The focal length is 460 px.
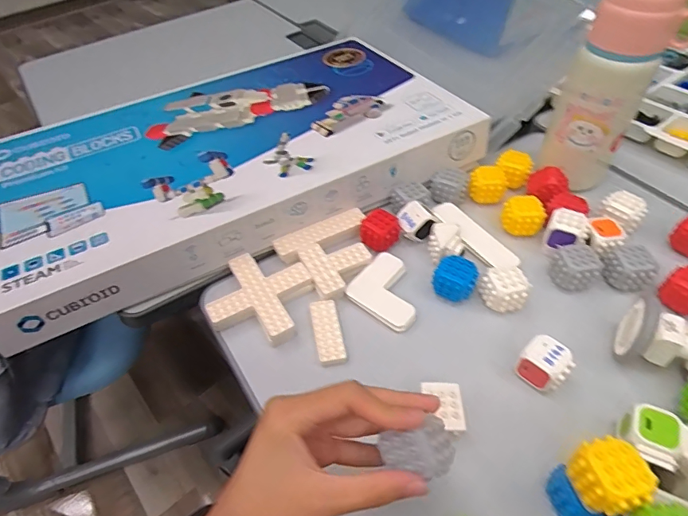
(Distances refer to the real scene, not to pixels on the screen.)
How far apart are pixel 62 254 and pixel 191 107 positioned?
27.0 centimetres

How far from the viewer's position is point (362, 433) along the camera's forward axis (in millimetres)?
291

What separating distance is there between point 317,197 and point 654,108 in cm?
45.6

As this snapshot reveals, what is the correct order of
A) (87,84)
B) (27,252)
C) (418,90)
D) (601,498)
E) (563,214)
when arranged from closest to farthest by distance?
(601,498), (27,252), (563,214), (418,90), (87,84)

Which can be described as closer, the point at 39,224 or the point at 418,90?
the point at 39,224

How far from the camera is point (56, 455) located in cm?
91.1

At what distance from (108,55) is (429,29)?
1.909ft

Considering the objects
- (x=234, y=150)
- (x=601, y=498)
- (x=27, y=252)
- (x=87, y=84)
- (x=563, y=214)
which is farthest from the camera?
(x=87, y=84)

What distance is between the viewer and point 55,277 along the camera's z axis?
1.257 feet

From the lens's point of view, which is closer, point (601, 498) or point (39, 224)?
point (601, 498)

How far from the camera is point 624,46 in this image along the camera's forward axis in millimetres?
433

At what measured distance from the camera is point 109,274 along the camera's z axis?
0.391 metres

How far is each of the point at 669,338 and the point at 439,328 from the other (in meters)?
0.169

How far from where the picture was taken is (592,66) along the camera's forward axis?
1.485ft

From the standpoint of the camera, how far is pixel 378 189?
19.92 inches

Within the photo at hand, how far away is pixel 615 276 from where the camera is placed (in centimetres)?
44.1

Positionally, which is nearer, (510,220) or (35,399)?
(510,220)

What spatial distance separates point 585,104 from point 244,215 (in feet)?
1.165

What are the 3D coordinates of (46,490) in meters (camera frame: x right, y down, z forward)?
(-0.580, 0.452, 0.843)

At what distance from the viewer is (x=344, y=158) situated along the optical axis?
19.18 inches

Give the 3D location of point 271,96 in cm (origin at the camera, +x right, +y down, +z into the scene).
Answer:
(-9.7, -21.2, 59.2)

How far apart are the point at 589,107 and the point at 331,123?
26.5 centimetres

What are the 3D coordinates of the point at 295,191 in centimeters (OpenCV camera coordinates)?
(-4.9, -6.7, 45.4)
